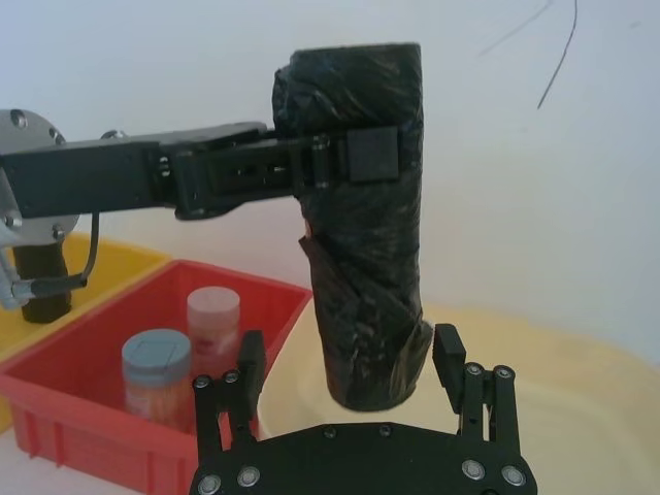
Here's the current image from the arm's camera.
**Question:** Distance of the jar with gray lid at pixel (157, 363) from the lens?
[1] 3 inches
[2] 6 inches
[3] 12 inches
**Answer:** [3]

